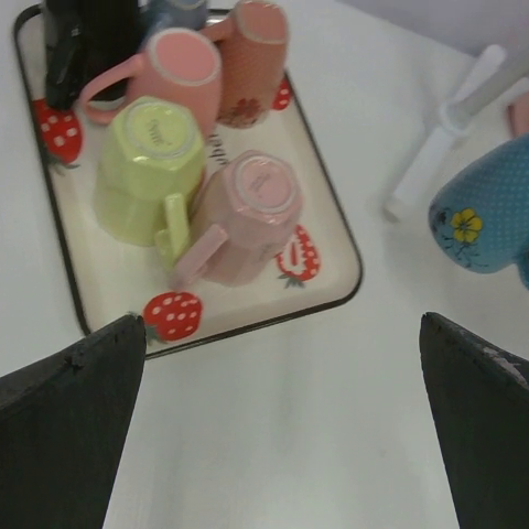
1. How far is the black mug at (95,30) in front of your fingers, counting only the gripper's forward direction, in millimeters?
302 mm forward.
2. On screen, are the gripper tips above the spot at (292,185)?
No.
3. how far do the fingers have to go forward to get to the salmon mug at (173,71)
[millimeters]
Approximately 263 mm.
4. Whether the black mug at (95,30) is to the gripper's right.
no
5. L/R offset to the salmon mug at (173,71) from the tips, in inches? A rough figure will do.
Close to 3 in to the left.
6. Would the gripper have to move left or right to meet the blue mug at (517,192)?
It's right for the blue mug at (517,192).
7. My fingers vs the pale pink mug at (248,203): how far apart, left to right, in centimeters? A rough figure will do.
Just about 2 cm to the left.
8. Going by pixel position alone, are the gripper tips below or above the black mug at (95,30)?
In the 2D image, the gripper tips are below the black mug at (95,30).
